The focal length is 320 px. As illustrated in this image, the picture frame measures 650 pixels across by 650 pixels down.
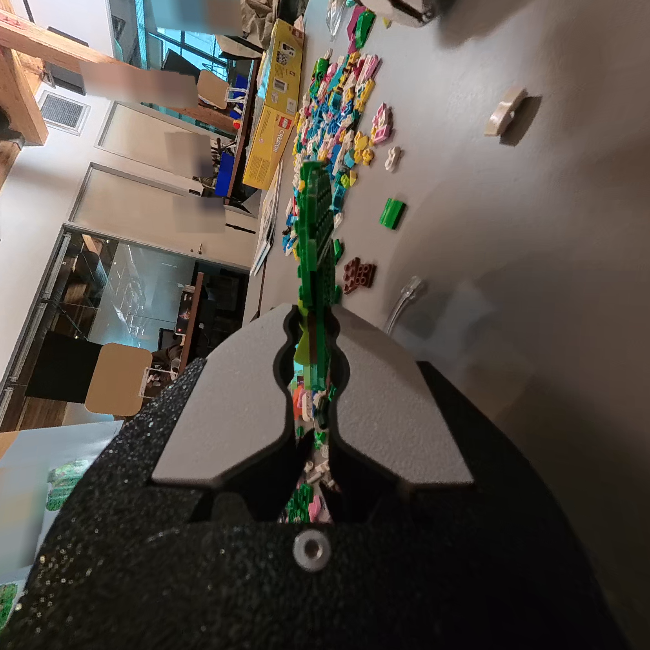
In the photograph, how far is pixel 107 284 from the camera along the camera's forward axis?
3.630m

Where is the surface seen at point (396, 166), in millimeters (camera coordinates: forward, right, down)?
(213, 46, -104)

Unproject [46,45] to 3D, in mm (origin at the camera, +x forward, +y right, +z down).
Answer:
(2760, -2530, -2529)

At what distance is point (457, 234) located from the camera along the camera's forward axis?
0.150 metres

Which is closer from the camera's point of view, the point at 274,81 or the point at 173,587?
the point at 173,587

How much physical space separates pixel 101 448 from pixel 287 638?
17.96 inches

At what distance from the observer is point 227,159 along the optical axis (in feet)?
8.419

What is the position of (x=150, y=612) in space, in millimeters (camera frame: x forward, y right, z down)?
(41, -24, 39)

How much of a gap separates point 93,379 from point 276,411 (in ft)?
5.764

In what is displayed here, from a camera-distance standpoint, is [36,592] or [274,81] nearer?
[36,592]

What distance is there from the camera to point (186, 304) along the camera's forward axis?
1958 mm

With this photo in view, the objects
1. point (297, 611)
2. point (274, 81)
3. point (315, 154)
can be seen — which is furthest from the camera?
point (274, 81)

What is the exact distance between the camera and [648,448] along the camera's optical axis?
0.257 feet

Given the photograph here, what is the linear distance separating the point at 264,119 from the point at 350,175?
1.351 ft

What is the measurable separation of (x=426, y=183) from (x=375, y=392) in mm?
141

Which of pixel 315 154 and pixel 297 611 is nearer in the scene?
pixel 297 611

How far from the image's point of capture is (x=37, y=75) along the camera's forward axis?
389.2cm

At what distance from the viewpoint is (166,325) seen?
12.354ft

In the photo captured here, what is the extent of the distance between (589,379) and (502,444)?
0.132 feet

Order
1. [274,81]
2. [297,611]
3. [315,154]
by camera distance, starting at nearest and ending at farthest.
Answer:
[297,611]
[315,154]
[274,81]

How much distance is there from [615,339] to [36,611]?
0.133 metres

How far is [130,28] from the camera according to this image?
418.8 cm

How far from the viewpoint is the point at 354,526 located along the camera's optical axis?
0.172ft
